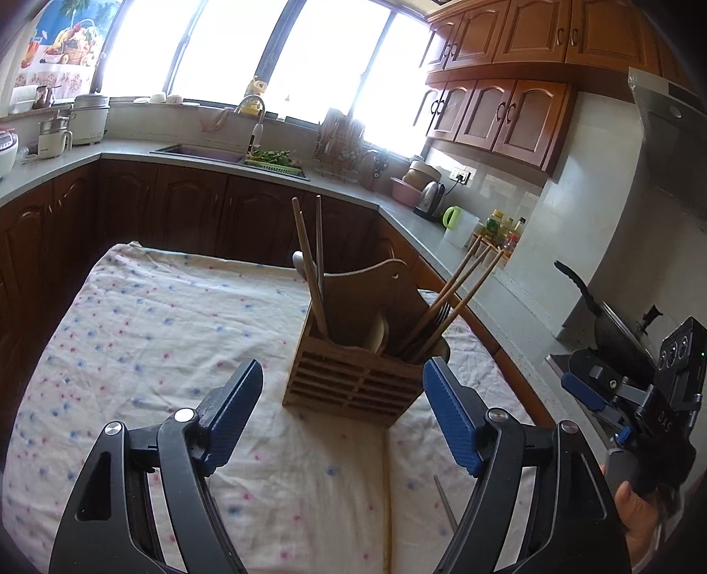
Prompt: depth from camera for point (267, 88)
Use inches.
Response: 53.1 in

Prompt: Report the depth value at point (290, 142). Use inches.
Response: 57.6 in

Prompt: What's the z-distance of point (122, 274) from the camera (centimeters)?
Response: 34.7 cm

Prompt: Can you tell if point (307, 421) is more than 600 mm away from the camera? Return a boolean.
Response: false

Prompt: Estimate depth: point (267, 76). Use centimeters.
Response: 132.8 cm

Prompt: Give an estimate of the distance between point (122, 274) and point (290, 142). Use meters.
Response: 1.412 m

